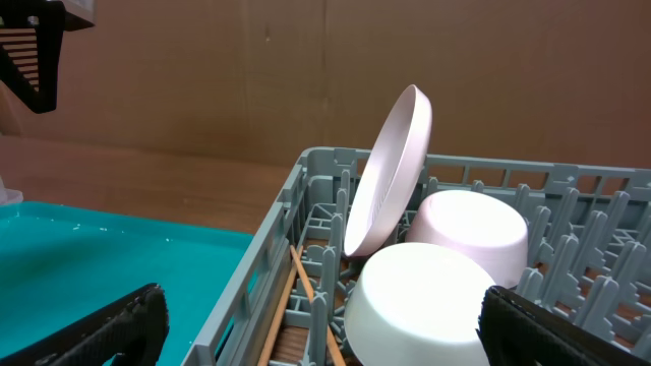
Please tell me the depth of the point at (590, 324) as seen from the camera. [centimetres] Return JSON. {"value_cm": 25.4}
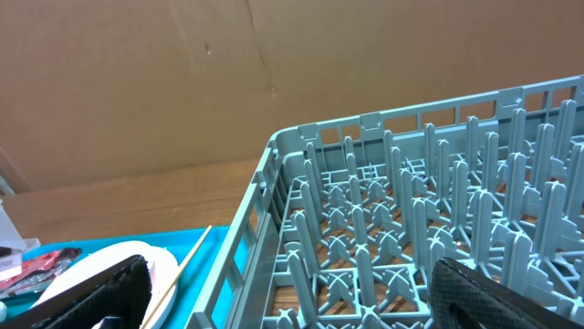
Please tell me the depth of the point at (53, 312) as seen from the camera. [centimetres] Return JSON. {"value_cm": 6.0}
